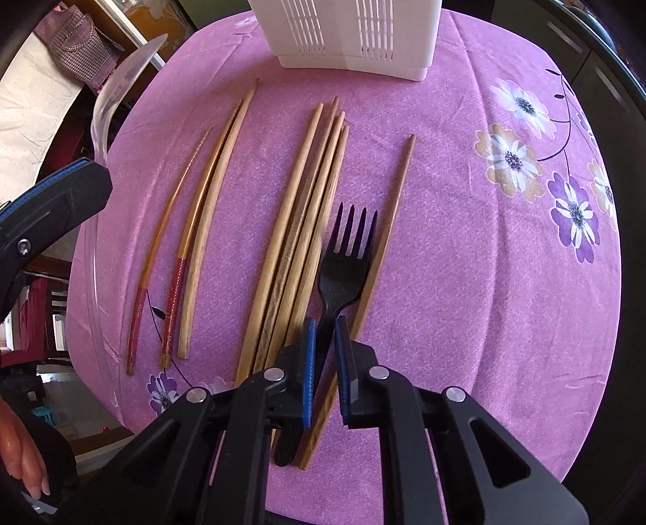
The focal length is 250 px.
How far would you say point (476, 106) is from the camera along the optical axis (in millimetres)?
139

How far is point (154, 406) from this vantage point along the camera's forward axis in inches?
5.80

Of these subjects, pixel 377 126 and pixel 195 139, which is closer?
pixel 377 126

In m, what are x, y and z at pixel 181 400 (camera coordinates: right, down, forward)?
(-0.045, 0.043, 0.063)

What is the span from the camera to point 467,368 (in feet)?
0.38

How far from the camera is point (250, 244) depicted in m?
0.15

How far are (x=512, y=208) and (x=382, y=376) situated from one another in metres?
0.14

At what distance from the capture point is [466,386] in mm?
115

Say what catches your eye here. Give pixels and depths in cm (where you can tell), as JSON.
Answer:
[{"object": "black plastic fork", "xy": [343, 266], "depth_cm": 13.7}, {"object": "spoon", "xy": [121, 81]}, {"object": "pink tablecloth", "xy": [464, 283], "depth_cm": 12.5}, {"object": "holder", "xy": [356, 36]}]

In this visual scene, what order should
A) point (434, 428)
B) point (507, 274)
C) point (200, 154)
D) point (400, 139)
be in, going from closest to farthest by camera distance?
point (434, 428) < point (507, 274) < point (400, 139) < point (200, 154)

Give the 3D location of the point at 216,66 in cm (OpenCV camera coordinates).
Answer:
(-12.2, -23.5, 20.1)

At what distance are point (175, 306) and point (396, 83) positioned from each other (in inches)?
9.44

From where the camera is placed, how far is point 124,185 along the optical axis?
19.2 cm

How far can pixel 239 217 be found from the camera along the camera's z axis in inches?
6.18

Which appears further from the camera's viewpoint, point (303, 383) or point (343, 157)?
point (343, 157)

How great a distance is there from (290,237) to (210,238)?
0.06 m

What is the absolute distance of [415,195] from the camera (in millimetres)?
138

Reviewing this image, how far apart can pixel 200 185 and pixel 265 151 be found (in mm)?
54
